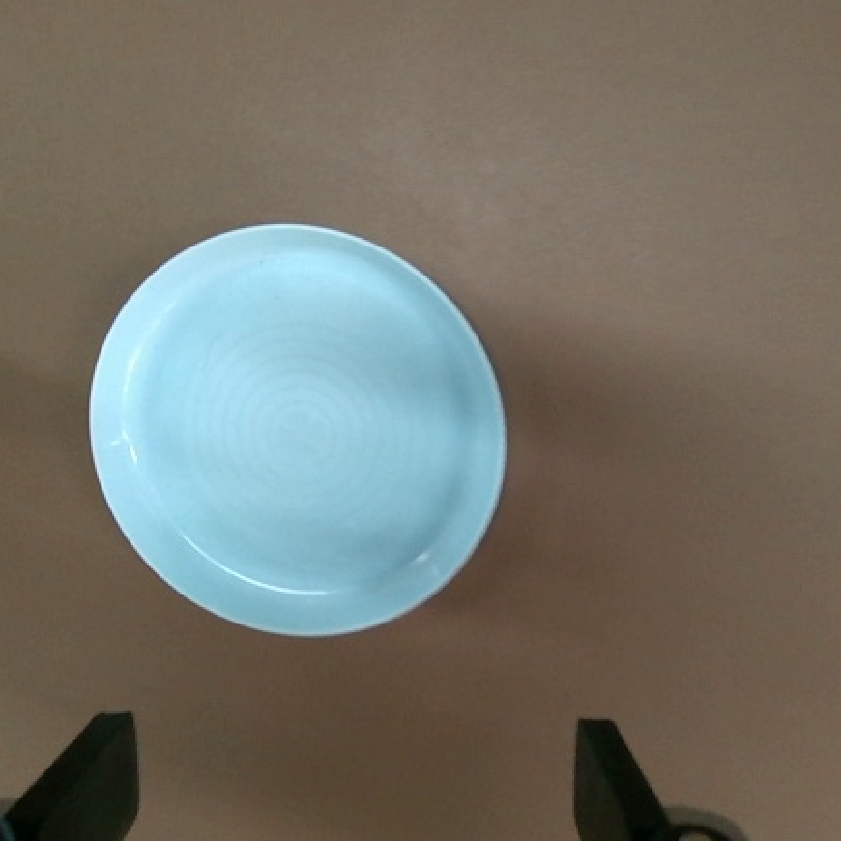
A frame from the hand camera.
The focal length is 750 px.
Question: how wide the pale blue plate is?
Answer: 0.186 meters.

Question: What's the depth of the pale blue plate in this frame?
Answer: 0.341 meters.

